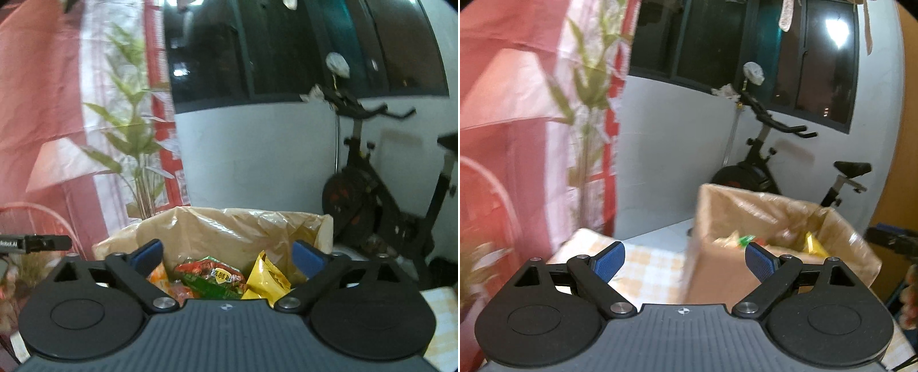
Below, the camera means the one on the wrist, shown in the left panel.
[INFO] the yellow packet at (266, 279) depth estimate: 9 in
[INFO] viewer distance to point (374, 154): 45 in
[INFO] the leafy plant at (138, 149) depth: 27 in
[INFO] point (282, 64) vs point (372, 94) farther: Point (282, 64)
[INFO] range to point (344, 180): 45 in
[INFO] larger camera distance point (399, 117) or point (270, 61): Point (270, 61)
